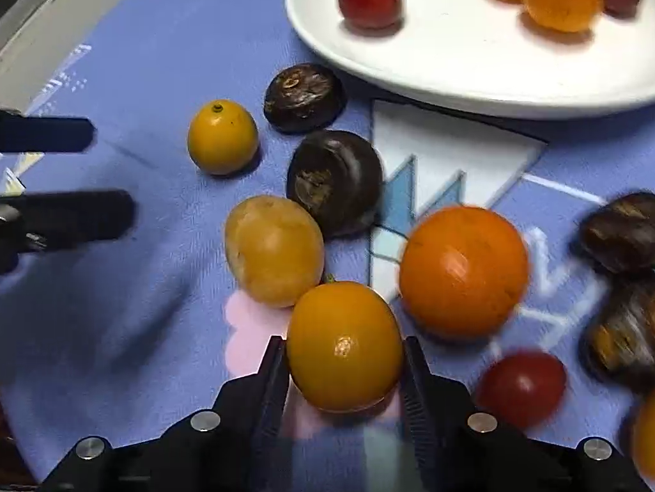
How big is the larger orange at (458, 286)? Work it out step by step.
True span ≈ 4.2 cm
Edge pixels: (442, 336), (485, 209)
Span in the image = √((485 − 442)² + (336 − 209)²) = 134 px
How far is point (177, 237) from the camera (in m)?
0.187
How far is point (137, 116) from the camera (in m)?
0.245
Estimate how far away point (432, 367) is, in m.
0.134
